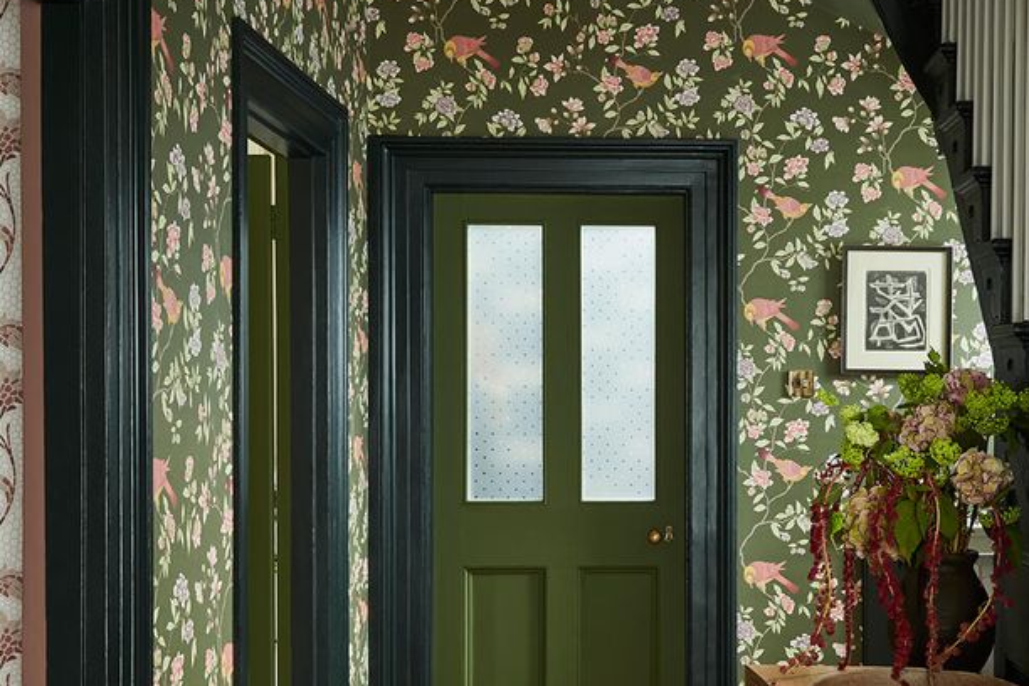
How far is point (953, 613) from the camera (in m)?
2.699
